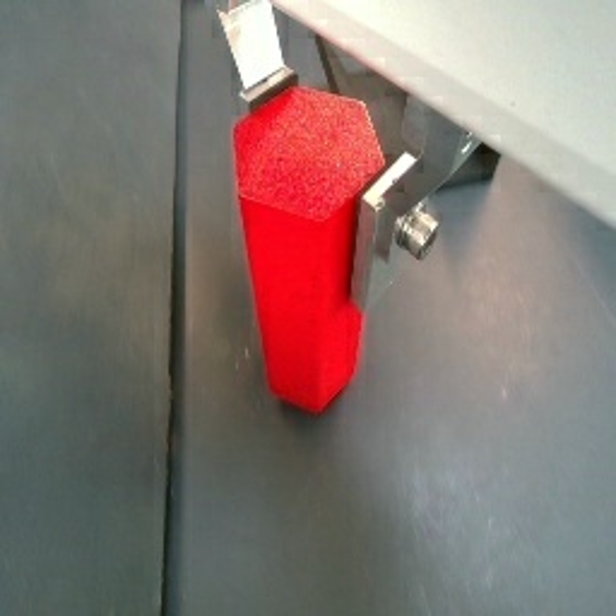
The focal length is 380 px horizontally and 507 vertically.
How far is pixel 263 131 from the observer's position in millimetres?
123

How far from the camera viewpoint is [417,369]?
20.4cm

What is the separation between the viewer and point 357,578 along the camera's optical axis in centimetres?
16.0

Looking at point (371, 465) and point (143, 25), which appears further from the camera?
point (143, 25)

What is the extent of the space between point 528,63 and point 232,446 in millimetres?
168

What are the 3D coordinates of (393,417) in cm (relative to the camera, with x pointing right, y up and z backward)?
(4.7, -4.2, -19.2)

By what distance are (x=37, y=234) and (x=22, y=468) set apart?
86 mm

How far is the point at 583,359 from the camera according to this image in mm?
201

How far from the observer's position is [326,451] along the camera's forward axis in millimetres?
186

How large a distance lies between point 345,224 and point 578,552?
0.497ft

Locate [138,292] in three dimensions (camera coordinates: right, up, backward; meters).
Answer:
(-0.089, 0.006, -0.205)

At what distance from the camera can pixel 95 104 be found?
9.61 inches

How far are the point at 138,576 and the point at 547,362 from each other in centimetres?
21.3

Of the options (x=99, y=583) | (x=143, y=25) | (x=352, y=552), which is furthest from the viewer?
(x=143, y=25)

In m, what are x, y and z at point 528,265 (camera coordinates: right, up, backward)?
(0.141, 0.020, -0.232)

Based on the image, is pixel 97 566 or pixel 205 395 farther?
pixel 205 395

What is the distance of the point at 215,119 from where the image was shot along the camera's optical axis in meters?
0.32

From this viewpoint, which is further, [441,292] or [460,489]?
[441,292]

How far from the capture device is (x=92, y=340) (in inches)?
6.91

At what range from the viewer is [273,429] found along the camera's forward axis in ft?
0.63

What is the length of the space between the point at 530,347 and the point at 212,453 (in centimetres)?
17.6

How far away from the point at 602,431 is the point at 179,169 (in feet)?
0.96

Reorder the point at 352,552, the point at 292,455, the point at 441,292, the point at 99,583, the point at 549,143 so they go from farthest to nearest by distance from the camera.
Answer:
1. the point at 441,292
2. the point at 292,455
3. the point at 352,552
4. the point at 99,583
5. the point at 549,143
